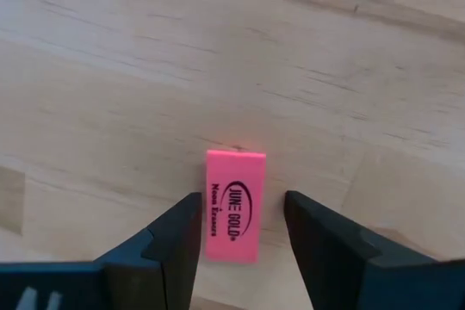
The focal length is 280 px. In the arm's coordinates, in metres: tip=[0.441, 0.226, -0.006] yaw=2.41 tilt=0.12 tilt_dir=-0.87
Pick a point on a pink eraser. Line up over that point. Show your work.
Pink eraser: at (236, 169)
Where the gripper would land: (248, 203)
Offset right in the image ≈ -0.005 m
Offset up in the image ≈ 0.019 m
Image right, in the arm's axes = (cos(yaw), sin(yaw)) = (cos(2.41), sin(2.41)) = (-0.744, 0.668)
Image up, in the arm's axes = (-sin(yaw), cos(yaw)) = (-0.668, -0.744)
Move = offset right × image right + offset up × image up = -0.005 × (-0.744, 0.668) + 0.019 × (-0.668, -0.744) = (-0.009, -0.017) m
Target = tip + move = (0.441, 0.226) + (-0.009, -0.017) = (0.432, 0.209) m
Distance to move = √((-0.009)² + (-0.017)²) = 0.019 m
Lined up before the move (within 0.02 m)? 0.019 < 0.02, so yes
